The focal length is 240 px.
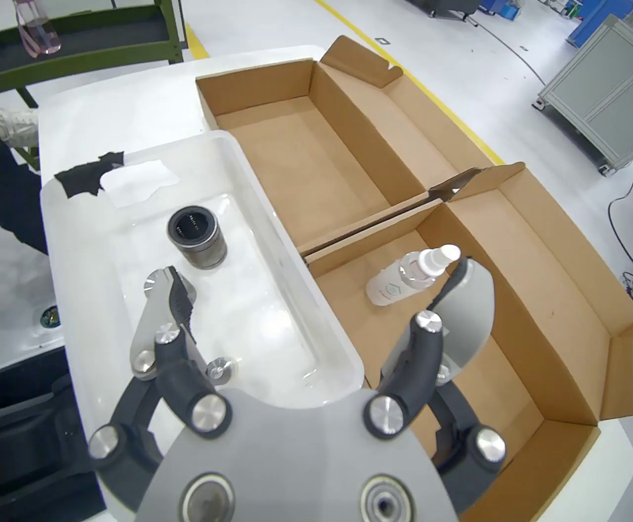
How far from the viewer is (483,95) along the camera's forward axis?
5.789ft

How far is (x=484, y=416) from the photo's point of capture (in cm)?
26.5

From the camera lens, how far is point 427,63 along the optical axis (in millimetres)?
1824

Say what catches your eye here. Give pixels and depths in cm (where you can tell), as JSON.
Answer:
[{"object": "white table", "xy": [124, 99], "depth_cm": 40.0}, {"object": "linear bearing", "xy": [197, 239]}, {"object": "clear plastic tray", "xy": [164, 150]}]

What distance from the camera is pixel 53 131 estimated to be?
1.161ft

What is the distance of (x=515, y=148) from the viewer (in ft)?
5.044

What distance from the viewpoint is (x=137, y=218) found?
308 mm

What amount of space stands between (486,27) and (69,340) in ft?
13.724

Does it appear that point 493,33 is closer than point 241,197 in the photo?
No

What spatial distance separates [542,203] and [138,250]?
631mm

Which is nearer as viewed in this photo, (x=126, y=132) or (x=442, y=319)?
(x=442, y=319)

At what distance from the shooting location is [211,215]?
0.817 feet

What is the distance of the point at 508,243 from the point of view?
31.8cm

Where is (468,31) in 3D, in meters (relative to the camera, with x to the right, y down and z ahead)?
(1.745, -2.333, 2.314)

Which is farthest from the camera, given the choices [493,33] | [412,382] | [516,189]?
[493,33]

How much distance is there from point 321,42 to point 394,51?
2.033ft

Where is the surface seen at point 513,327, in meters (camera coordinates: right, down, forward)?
(0.259, 0.100, 0.279)

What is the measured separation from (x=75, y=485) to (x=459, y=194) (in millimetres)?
888
